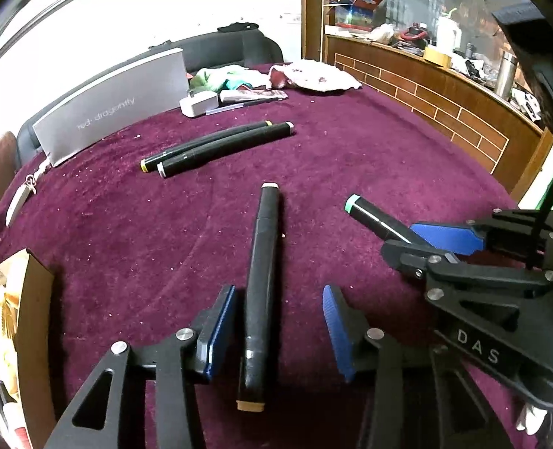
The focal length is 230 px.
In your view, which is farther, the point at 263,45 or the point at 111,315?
the point at 263,45

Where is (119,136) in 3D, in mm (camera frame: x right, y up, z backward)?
(-241, 139, -272)

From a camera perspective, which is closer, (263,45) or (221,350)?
(221,350)

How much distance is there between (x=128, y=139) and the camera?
264mm

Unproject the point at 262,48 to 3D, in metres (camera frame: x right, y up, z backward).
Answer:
(-0.086, 1.078, -1.087)

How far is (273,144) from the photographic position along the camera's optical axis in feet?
0.738

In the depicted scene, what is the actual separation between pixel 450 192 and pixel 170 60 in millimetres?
397

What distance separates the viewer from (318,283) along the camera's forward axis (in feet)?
0.421

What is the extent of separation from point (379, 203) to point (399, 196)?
2.6 centimetres

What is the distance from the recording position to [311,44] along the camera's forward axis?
3.767ft

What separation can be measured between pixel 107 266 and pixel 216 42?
1.420m

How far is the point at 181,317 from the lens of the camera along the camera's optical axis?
115 mm

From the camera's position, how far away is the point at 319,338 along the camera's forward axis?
4.23 inches

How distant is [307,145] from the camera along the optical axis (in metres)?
0.223

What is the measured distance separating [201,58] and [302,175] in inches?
51.65

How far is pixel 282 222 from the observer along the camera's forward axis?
6.22 inches

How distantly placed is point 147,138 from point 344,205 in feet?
0.870

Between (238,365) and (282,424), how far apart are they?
39 mm

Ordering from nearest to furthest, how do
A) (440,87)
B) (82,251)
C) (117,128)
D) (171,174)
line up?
(82,251) → (171,174) → (117,128) → (440,87)

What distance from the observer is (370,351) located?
0.216 ft

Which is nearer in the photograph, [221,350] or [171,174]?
[221,350]

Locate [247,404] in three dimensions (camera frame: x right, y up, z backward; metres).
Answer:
(-0.013, -0.079, -0.077)

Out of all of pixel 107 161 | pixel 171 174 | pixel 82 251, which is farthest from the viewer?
pixel 107 161
